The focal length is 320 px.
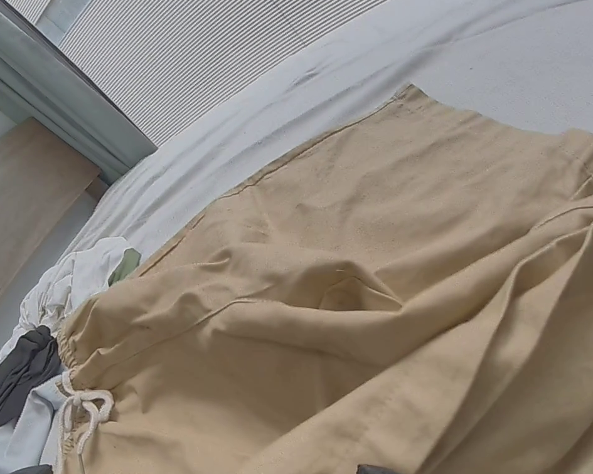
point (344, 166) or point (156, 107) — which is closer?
point (344, 166)

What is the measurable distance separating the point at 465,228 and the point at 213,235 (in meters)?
0.23

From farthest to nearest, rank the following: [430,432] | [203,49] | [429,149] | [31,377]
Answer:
1. [203,49]
2. [31,377]
3. [429,149]
4. [430,432]

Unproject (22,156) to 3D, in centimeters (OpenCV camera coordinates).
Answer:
(-96.6, -35.4, 92.2)

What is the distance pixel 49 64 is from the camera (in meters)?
0.91

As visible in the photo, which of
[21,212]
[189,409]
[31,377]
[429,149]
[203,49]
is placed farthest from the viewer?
[203,49]

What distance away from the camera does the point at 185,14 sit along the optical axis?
3.250ft

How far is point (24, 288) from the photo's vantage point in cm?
78.3

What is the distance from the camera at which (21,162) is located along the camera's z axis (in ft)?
2.98

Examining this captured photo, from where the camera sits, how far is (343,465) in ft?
0.28

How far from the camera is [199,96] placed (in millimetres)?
1147

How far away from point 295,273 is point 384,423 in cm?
7.1

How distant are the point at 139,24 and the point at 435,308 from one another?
1324 mm

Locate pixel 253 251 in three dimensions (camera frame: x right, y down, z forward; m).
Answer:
(-0.021, 0.007, 0.163)

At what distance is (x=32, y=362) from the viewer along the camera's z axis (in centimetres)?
30.7

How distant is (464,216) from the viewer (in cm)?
18.0

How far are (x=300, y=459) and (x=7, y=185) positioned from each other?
49.01 inches

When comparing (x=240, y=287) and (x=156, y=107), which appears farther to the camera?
(x=156, y=107)

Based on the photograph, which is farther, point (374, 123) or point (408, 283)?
point (374, 123)

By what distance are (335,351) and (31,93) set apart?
1423 mm

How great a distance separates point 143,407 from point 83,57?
1.38 m

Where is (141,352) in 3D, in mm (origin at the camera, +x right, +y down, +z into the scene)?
(-110, 82, 205)

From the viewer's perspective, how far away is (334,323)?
0.11 metres
